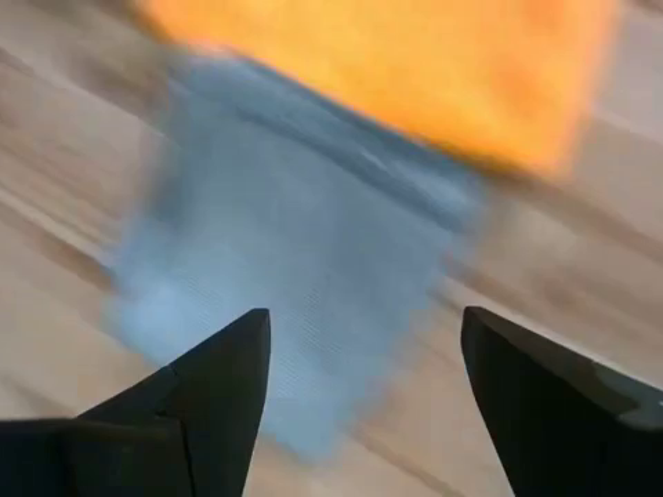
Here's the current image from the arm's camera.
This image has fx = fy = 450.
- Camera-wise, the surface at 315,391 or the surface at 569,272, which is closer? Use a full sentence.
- From the camera's viewpoint, the closer of the surface at 315,391 and the surface at 569,272 is the surface at 569,272.
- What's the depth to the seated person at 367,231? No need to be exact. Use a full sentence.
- I don't see the seated person anywhere in the frame.
